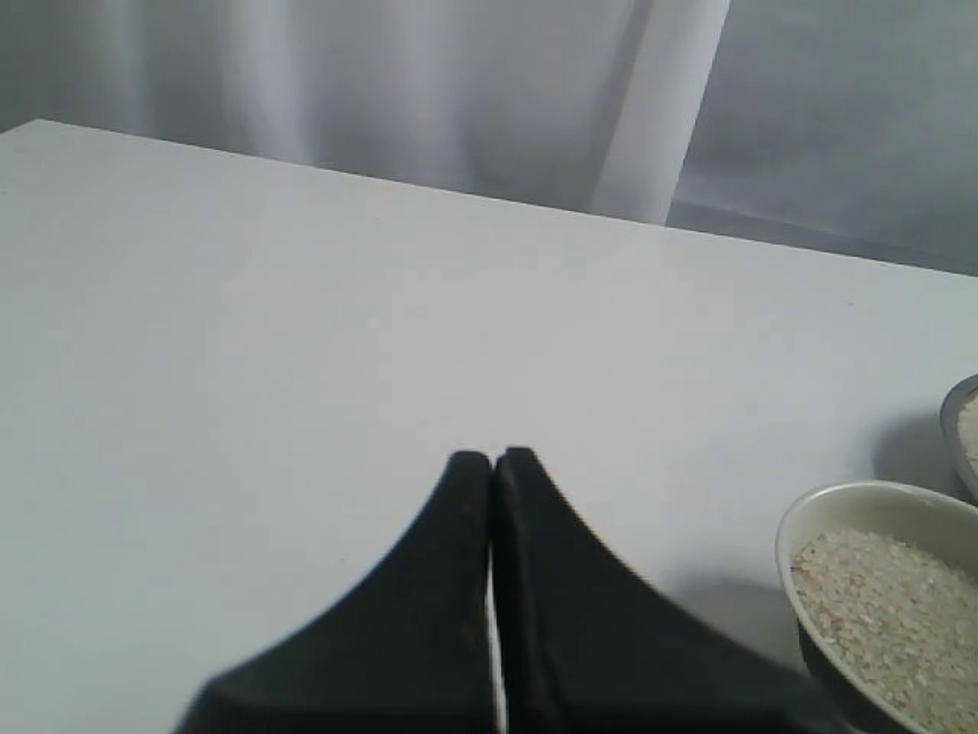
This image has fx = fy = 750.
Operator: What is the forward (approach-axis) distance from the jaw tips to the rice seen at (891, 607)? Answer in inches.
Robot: 5.5 inches
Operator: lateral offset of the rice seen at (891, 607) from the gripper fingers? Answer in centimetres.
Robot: Right by 15.7 centimetres
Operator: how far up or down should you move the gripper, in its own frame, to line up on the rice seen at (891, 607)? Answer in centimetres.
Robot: Down by 13.4 centimetres
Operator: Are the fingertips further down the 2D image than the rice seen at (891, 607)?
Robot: No
